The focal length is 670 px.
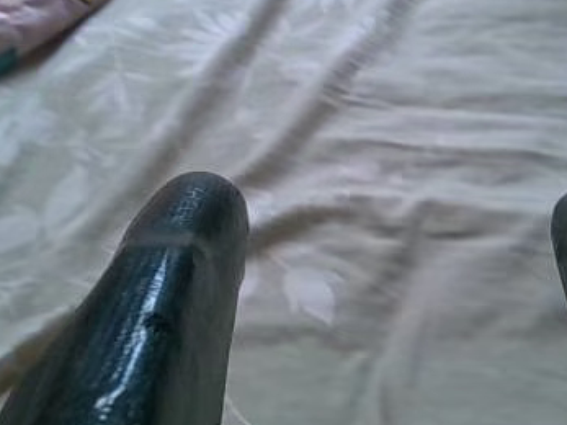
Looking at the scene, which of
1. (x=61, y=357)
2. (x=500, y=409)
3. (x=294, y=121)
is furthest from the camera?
(x=294, y=121)

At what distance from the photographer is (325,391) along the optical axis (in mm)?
347

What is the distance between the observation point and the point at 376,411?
1.107ft

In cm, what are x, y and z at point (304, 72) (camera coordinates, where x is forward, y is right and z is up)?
(48.3, 1.5, 10.3)

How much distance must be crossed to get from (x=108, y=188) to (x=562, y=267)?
37.6 centimetres

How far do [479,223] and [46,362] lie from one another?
35.1 cm

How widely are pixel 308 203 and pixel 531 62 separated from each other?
0.202m

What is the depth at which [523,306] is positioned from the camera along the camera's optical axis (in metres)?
0.354

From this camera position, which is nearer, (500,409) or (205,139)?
(500,409)

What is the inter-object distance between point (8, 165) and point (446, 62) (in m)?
0.315

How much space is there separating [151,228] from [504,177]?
356 millimetres

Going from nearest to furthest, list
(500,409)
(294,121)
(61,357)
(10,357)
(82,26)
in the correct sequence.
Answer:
(61,357)
(500,409)
(10,357)
(294,121)
(82,26)

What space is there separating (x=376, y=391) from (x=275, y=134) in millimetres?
188

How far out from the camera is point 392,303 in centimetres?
36.9

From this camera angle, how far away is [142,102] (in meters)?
0.485

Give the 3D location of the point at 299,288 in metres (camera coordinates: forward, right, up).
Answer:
(0.382, 0.009, -0.043)

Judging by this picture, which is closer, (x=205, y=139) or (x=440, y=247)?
(x=440, y=247)

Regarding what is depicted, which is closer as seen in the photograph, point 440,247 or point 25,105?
point 440,247

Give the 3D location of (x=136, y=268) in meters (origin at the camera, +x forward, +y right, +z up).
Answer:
(0.074, -0.016, -0.006)

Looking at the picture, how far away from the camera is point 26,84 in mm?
511

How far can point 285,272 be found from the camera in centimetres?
39.0

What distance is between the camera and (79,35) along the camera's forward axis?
21.23 inches

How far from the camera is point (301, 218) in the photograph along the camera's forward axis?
0.407 m
